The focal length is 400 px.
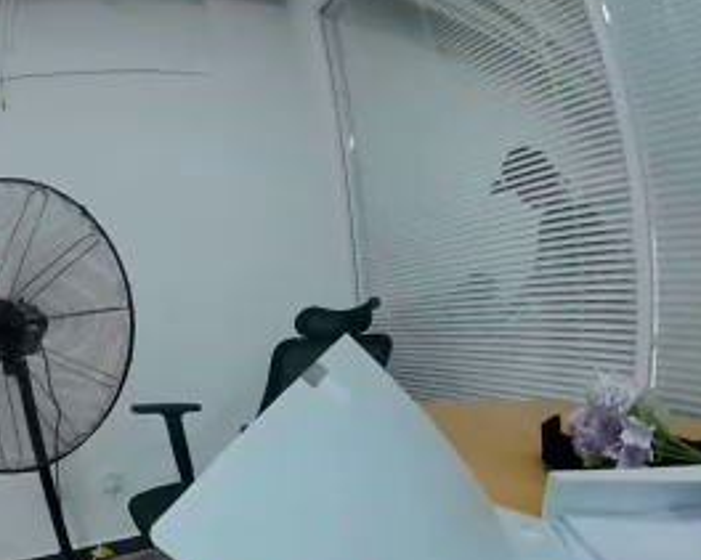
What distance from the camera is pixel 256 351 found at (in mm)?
1649

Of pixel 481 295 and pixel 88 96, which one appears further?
pixel 88 96

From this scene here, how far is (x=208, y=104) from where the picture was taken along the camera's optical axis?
1.750m

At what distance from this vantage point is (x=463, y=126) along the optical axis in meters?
1.333

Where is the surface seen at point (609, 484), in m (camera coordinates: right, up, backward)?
(0.267, -0.178, -0.344)

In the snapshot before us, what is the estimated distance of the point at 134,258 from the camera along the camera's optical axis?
147.2 centimetres

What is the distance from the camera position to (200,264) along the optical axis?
5.244ft

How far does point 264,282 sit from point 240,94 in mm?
884

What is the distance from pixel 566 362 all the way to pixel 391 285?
74.8 centimetres

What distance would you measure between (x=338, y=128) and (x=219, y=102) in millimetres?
531

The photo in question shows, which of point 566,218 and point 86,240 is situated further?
point 566,218

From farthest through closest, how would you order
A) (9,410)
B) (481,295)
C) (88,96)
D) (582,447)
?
(88,96)
(481,295)
(9,410)
(582,447)

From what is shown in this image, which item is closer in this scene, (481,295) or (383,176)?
(481,295)

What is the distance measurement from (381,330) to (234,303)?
0.612 metres

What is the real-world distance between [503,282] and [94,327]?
115.1 centimetres

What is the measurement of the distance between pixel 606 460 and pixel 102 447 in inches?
63.91

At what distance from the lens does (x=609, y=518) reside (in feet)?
1.100

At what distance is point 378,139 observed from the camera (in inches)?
65.95

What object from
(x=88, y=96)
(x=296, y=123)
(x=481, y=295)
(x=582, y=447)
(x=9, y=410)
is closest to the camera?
(x=582, y=447)

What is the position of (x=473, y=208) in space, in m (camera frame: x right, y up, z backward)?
(0.377, 0.227, -1.305)

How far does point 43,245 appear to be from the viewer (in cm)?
87.9

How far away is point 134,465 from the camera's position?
1344 millimetres

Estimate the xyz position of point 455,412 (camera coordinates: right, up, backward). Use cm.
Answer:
(23.6, -27.5, -84.9)
